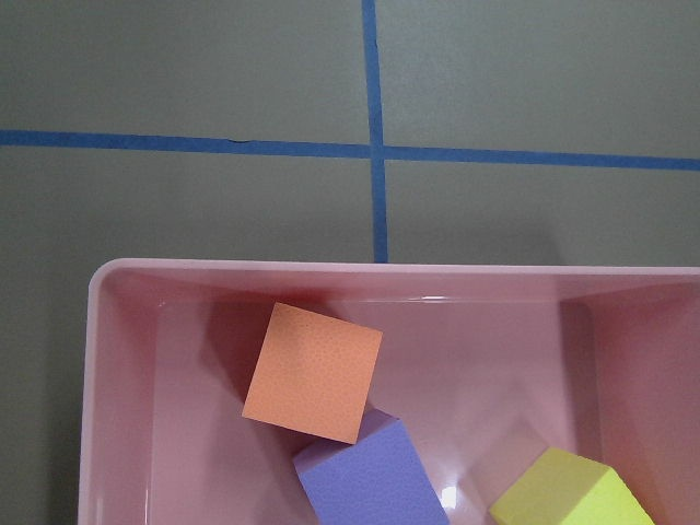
In this picture, how far from the camera is pixel (x=329, y=292)?
a: 30.6 centimeters
b: 50.8 centimeters
c: 18.4 centimeters
d: 84.5 centimeters
a
Let me check the distance from pixel (x=595, y=35) to pixel (x=39, y=187).
a: 42.5 centimeters
b: 77.1 centimeters
a
Do you think pixel (x=458, y=395) or pixel (x=595, y=35) is closer to the camera?
a: pixel (x=595, y=35)
b: pixel (x=458, y=395)
b
How far does the camera sit from pixel (x=58, y=300)?
a: 85.5 centimeters
b: 142.1 centimeters
c: 51.4 centimeters
d: 30.9 centimeters
d
I'd like the distance from the camera to pixel (x=412, y=292).
a: 130.4 centimeters
b: 31.7 centimeters
c: 64.3 centimeters
b
